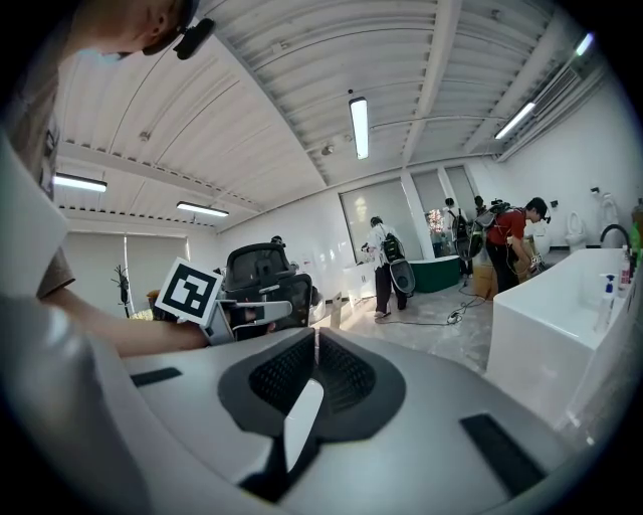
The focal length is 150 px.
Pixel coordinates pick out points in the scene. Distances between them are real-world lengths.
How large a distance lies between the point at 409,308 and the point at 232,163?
3681 mm

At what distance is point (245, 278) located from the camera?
2.015 feet

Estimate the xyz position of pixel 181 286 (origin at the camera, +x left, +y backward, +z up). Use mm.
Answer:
(163, -138, -37)

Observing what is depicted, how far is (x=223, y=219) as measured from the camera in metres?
4.060

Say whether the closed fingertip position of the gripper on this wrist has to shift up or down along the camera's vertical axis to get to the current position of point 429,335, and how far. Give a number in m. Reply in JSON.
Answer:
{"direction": "down", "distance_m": 0.819}

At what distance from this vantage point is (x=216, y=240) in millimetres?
4271

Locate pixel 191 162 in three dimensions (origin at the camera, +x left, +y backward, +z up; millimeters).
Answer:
(1960, -1650, 1386)

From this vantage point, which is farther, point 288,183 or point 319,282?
point 319,282

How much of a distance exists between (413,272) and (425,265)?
0.277 m

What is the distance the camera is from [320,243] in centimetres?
356.8

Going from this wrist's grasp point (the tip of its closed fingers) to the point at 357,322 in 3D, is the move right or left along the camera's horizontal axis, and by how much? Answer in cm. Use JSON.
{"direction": "right", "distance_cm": 55.4}

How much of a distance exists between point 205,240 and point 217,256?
623mm

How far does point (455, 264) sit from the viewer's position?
7.754 ft

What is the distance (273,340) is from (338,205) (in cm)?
364.7

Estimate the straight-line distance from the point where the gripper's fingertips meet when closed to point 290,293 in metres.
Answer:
0.651

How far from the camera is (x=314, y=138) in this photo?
78.25 inches

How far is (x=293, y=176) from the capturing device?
2932mm

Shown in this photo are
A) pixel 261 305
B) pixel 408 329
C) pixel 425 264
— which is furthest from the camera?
pixel 425 264

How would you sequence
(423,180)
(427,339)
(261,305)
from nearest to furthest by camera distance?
(261,305) → (427,339) → (423,180)

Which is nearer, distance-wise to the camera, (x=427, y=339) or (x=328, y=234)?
(x=427, y=339)

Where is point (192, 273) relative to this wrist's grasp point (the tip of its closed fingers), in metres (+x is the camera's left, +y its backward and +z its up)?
(0.150, -0.044, 0.031)

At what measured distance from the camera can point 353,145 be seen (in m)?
2.329

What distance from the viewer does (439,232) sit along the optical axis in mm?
3046

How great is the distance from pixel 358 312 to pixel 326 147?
2694 mm

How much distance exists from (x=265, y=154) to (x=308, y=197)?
5.449ft

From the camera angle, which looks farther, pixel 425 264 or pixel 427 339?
pixel 425 264

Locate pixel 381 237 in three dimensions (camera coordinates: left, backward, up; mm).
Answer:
(-877, -2144, 246)
